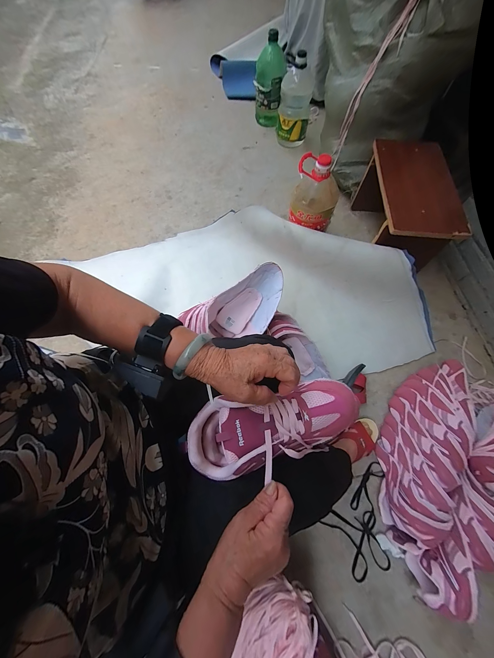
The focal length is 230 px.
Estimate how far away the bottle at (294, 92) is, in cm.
118.9
